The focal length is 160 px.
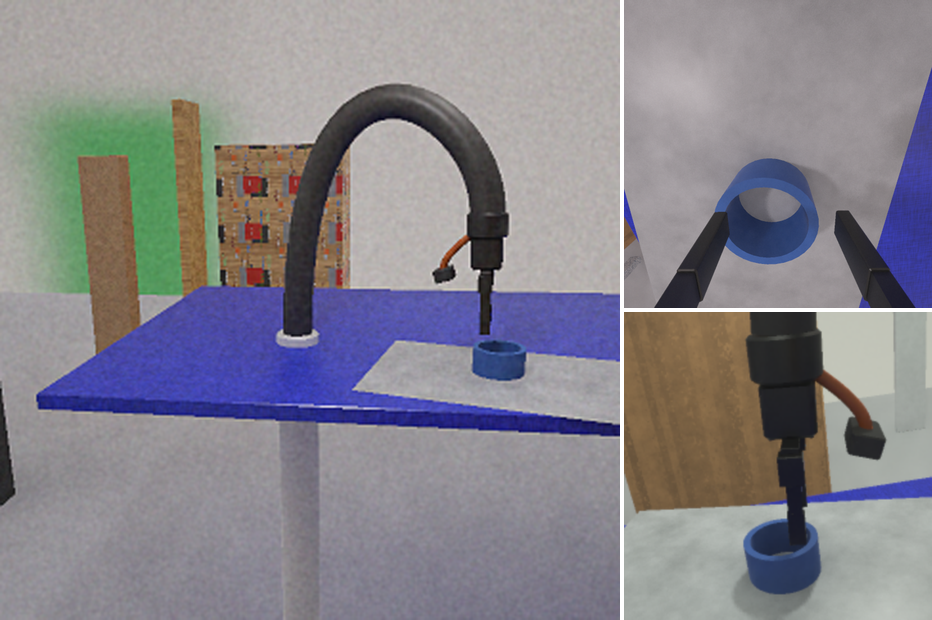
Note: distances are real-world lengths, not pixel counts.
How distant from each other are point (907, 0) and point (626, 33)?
9.57 inches

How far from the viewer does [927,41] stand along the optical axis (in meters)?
0.133

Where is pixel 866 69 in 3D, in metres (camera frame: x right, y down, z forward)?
(0.080, -0.077, 0.141)

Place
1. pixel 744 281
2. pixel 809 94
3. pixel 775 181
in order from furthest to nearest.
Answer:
pixel 744 281, pixel 809 94, pixel 775 181

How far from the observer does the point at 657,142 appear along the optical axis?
17.1cm

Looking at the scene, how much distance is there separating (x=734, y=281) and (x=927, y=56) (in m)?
0.349

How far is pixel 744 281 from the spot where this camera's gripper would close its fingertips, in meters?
0.196

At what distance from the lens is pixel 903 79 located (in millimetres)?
143

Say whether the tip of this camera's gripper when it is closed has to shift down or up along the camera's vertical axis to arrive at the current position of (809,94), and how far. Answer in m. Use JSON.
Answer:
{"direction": "up", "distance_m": 0.103}

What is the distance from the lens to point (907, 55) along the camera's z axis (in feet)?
0.450

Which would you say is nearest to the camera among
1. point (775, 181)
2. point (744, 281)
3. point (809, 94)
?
point (775, 181)

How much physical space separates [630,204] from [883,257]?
33.4 cm

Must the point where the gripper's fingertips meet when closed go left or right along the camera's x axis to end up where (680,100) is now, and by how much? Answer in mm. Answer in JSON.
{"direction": "left", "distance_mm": 100}

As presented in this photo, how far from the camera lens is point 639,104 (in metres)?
0.159

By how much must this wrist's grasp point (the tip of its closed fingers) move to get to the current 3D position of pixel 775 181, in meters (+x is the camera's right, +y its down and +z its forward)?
(-0.004, -0.023, 0.022)

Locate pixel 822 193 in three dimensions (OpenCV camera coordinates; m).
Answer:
(0.052, 0.046, 0.181)

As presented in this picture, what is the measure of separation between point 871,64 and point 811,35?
0.060 meters

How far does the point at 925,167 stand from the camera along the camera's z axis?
167 millimetres

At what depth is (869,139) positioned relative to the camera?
0.526ft

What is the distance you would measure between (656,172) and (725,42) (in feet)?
0.526

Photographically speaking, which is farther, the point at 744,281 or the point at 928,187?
the point at 744,281

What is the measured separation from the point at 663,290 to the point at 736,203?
21.5cm

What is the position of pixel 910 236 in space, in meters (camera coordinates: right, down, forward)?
(0.165, 0.103, 0.194)

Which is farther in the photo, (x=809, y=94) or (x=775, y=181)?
(x=809, y=94)

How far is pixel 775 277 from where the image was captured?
0.224 m

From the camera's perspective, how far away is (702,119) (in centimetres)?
16.1
